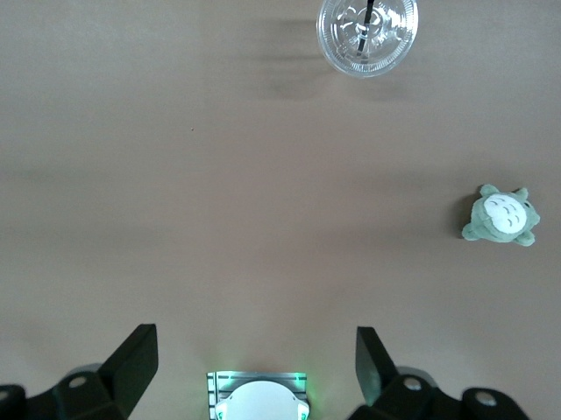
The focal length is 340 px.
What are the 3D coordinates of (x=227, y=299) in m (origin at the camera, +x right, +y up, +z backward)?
(-0.100, -0.159, -0.611)

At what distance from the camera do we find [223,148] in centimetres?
51.4

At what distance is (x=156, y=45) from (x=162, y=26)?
0.03 metres

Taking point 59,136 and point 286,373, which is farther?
point 286,373

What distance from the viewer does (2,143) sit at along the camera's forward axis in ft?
1.66

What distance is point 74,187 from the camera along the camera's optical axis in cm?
53.3

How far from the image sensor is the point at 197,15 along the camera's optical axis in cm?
45.1

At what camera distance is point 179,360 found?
661 mm

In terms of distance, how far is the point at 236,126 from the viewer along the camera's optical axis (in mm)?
504

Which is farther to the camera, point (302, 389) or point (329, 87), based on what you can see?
point (302, 389)

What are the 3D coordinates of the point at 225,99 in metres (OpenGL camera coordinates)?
(-0.082, 0.162, -0.490)

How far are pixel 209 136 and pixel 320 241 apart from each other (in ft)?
0.81

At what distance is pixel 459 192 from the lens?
21.49 inches

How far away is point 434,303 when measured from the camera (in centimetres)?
62.1

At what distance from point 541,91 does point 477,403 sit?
563mm

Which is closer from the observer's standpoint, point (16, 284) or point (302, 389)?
point (16, 284)

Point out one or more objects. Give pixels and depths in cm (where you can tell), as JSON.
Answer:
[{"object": "grey-green plush", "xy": [500, 216], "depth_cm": 49.4}, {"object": "clear lidded cup", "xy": [366, 34]}]

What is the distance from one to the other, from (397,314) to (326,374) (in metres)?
0.19
